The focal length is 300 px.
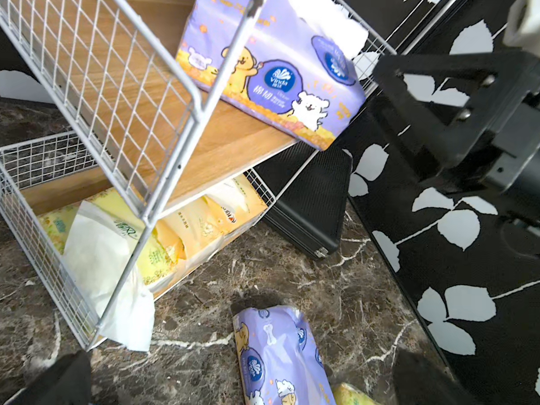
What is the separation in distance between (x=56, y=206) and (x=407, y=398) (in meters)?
0.397

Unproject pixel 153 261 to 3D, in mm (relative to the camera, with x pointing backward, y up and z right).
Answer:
(-324, -60, -129)

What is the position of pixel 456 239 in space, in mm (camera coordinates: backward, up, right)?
(-683, -73, 397)

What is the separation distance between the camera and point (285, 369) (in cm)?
36.3

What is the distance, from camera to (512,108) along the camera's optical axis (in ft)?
0.585

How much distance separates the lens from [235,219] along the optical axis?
43.4 cm

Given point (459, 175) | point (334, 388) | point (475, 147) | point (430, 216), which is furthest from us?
point (430, 216)

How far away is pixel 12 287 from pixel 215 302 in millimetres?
231

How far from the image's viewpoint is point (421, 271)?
2.430 feet

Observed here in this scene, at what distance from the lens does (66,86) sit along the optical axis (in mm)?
164

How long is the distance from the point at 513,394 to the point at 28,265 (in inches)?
33.23

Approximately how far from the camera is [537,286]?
1.943 feet

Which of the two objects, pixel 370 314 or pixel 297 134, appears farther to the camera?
pixel 370 314

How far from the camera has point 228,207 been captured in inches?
16.99

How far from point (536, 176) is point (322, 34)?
6.69 inches

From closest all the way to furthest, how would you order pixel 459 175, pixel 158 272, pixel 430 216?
1. pixel 459 175
2. pixel 158 272
3. pixel 430 216

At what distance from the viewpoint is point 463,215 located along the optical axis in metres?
0.672

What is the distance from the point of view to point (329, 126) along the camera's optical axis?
24.8cm

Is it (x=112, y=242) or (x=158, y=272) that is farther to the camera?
(x=158, y=272)

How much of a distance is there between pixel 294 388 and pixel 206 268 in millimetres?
183

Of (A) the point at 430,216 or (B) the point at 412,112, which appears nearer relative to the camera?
(B) the point at 412,112

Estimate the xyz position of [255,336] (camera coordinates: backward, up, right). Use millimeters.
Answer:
(-369, -152, -19)

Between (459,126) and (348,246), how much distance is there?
495 mm
